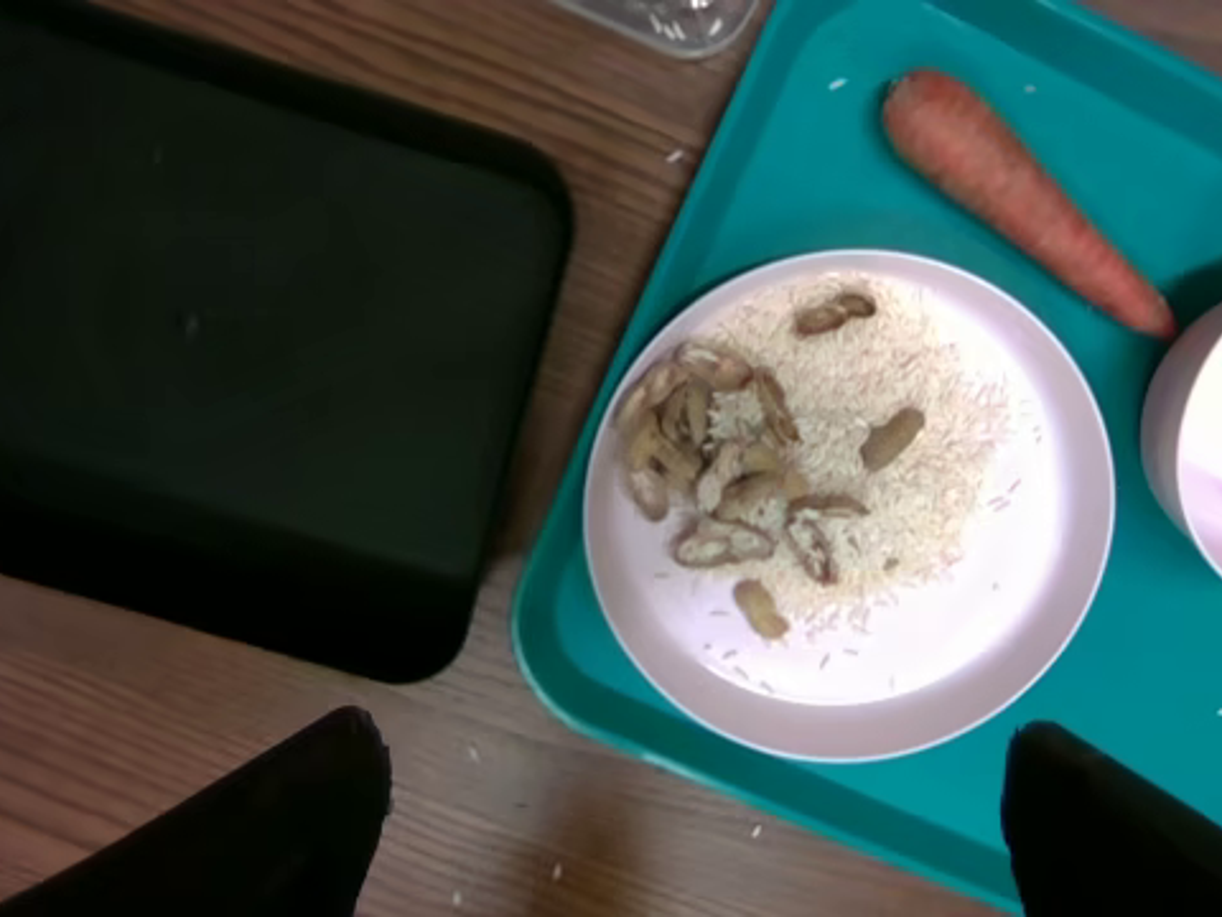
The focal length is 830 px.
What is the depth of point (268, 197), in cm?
28.8
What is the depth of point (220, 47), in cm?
27.9
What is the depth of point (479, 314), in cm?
29.6
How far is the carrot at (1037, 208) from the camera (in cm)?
28.3
